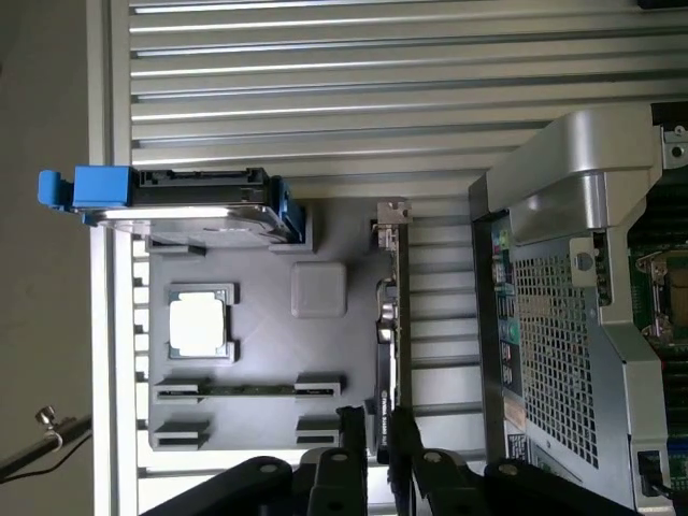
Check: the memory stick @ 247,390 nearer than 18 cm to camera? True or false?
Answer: false
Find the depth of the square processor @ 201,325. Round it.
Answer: approx. 34 cm
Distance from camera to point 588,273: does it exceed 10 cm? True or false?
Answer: true
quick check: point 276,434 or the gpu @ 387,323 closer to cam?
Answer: the gpu @ 387,323
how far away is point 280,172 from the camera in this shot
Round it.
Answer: approx. 37 cm
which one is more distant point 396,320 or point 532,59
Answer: point 532,59
